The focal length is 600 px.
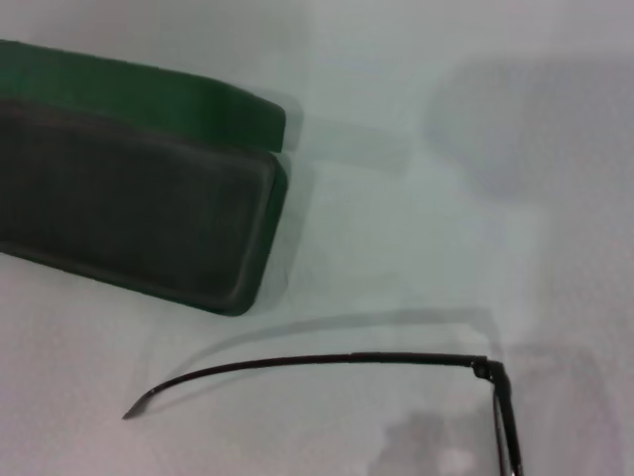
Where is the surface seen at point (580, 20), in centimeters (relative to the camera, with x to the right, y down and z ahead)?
(10.5, -9.0, 24.8)

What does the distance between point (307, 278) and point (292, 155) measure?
0.179 ft

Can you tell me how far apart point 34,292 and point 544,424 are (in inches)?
8.76

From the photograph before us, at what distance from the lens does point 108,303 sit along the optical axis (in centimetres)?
26.7

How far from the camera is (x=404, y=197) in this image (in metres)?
0.25

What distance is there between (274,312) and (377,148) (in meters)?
0.08

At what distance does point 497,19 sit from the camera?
25.6 centimetres

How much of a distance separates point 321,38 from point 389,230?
95mm

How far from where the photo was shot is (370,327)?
0.24 metres

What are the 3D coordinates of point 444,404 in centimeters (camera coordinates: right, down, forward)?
(4.6, 6.3, 23.0)

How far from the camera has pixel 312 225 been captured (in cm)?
25.7

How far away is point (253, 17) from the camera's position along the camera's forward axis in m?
0.28

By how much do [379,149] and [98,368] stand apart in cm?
15.5

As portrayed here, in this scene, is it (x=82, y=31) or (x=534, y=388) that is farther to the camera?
(x=82, y=31)

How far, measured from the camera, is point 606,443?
8.53 inches

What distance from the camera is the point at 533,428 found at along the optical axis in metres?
0.22

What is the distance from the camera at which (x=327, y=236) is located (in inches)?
10.05

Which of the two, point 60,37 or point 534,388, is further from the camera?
point 60,37

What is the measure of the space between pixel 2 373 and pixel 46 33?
165 millimetres

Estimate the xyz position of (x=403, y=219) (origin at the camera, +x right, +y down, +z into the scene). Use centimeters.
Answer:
(3.3, -0.8, 24.9)
